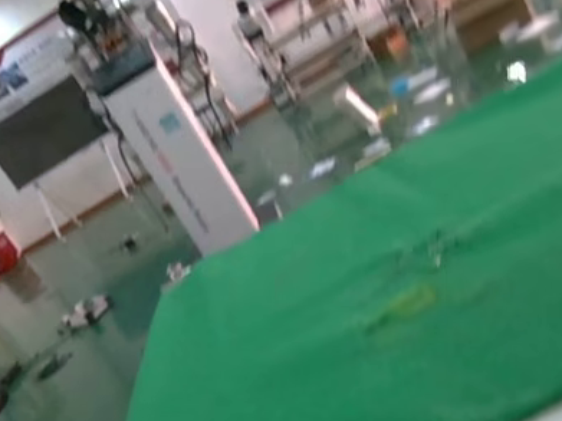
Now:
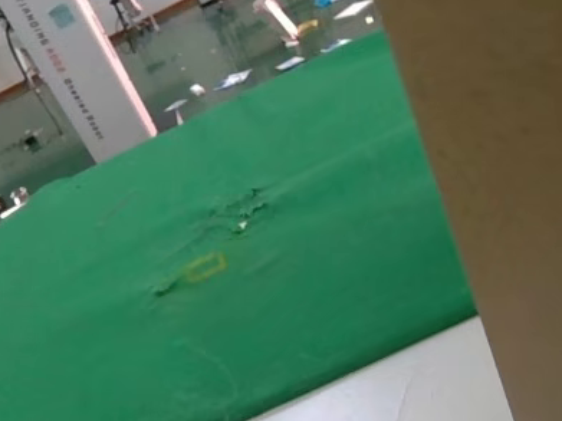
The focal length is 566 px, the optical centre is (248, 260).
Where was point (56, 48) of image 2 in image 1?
[164, 152]
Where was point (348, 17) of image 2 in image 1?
[429, 99]
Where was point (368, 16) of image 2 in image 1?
[449, 95]
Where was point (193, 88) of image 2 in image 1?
[282, 180]
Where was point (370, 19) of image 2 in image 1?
[450, 97]
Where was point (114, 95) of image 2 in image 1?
[216, 190]
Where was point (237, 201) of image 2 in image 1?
[423, 242]
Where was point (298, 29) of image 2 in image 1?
[378, 116]
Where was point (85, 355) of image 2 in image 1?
[309, 389]
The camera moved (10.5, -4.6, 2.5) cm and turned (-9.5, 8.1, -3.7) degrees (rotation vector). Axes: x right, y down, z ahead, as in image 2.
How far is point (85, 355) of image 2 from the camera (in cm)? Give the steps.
In image 1: (309, 389)
Lens distortion: small
Corrected for the turn = (309, 389) rotated by (9.5, -8.1, 3.7) degrees = (223, 294)
Parallax in x = 223 - 85 = 138 px
Pixels from centre = 223 - 248 = -25 px
Depth = (focal length · move right - pixels from centre · move ahead) / parallax = (566 · 10.5 - (-25) · 2.5) / 138 = (5943 - (-62.5)) / 138 = 6005.5 / 138 = 43.5 cm
